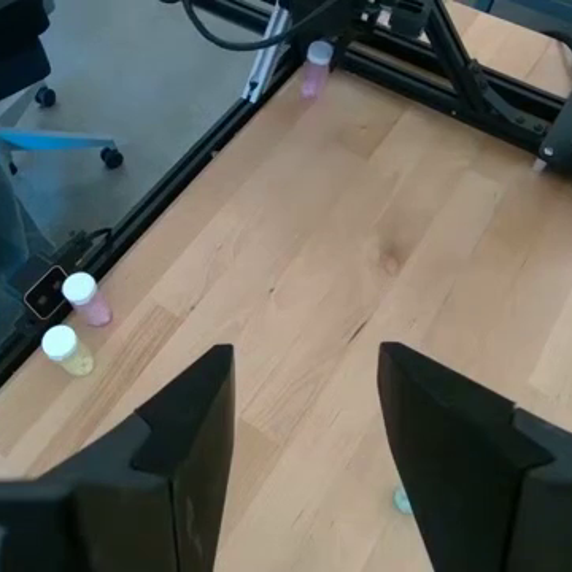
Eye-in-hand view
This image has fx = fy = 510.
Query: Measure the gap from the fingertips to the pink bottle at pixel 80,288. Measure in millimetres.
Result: approx. 358mm
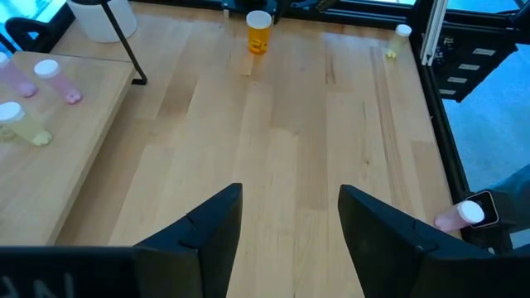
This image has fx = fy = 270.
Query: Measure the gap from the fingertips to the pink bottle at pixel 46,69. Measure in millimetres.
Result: approx. 385mm
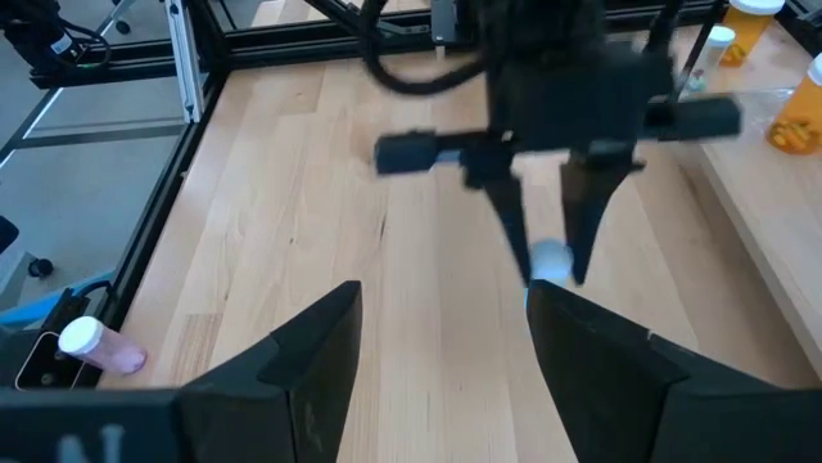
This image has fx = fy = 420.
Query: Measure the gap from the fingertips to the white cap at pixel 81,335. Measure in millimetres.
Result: approx. 315mm
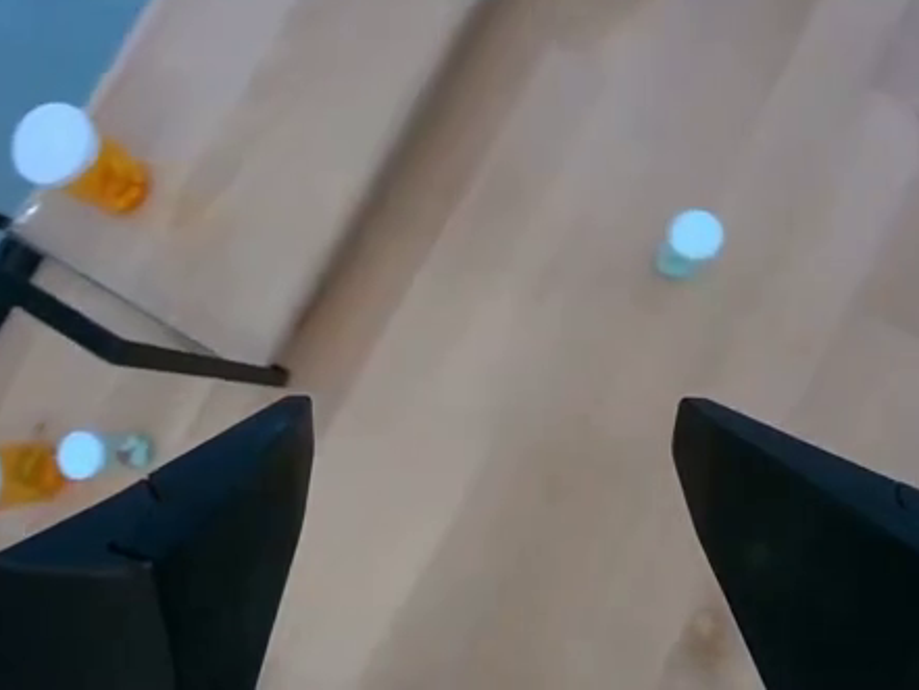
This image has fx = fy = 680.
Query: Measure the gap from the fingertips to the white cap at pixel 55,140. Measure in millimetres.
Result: approx. 348mm
